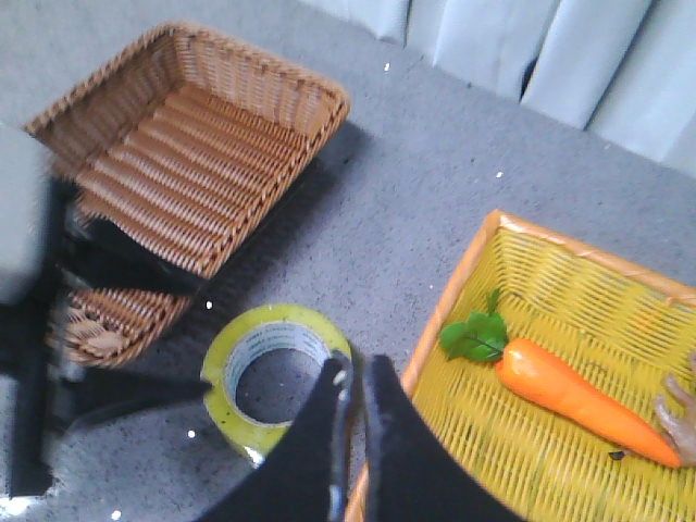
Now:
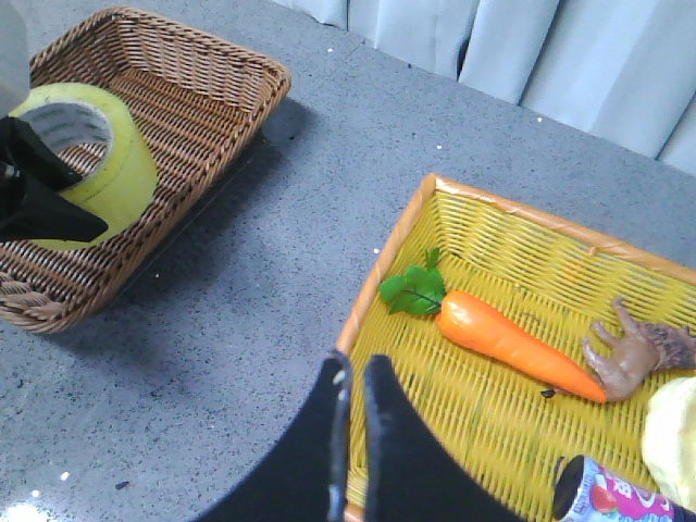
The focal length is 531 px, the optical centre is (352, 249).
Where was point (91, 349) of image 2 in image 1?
hidden
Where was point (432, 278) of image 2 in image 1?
[494, 325]
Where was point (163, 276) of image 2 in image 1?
[215, 306]
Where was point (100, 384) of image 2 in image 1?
[151, 419]
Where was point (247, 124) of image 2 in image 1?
[304, 151]
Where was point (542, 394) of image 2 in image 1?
[609, 455]
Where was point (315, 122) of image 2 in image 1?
[371, 144]
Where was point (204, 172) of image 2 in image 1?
[261, 201]
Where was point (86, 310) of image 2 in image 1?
[142, 346]
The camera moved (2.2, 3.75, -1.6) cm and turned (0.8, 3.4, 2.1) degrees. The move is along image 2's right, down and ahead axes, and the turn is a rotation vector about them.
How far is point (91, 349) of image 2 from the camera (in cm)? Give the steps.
Same point in image 1: hidden, so can't triangulate
Estimated depth ≈ 43.2 cm
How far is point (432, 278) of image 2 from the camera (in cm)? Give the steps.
Same point in image 1: (494, 325)
Lens distortion: small
Without the rotation = (494, 325) rotated by (-0.8, -3.4, -2.1) degrees = (464, 327)
Parallax in y = 327 − 278 = 49 px
Pixels from centre = 327 − 249 = 78 px
Depth = (focal length × move down − pixels from centre × move ahead) / parallax = (531 × 3.75 − 78 × (-1.6)) / 49 = (1991.25 − (-124.8)) / 49 = 2116.05 / 49 = 43.2 cm
